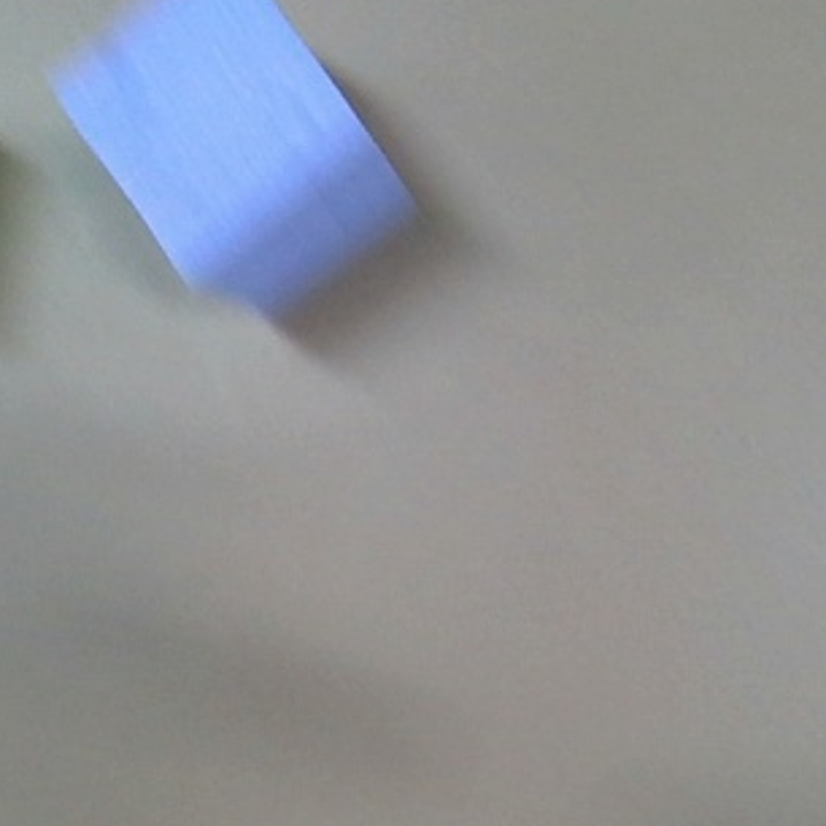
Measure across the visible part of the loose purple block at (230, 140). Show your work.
True size: about 5.9 cm
Opposite edges: (135, 210), (327, 70)
Size in pixels = sqrt((327 - 135)^2 + (210 - 70)^2) = 238 px
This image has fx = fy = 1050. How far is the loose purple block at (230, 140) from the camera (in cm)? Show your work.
Depth = focal length * true size / size in pixels = 1050 * 5.9 / 238 = 26.0 cm
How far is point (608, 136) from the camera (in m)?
0.305
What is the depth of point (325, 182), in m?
0.264
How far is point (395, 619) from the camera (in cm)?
31.8
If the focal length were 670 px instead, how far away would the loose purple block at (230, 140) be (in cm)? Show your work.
Depth = focal length * true size / size in pixels = 670 * 5.9 / 238 = 16.6 cm
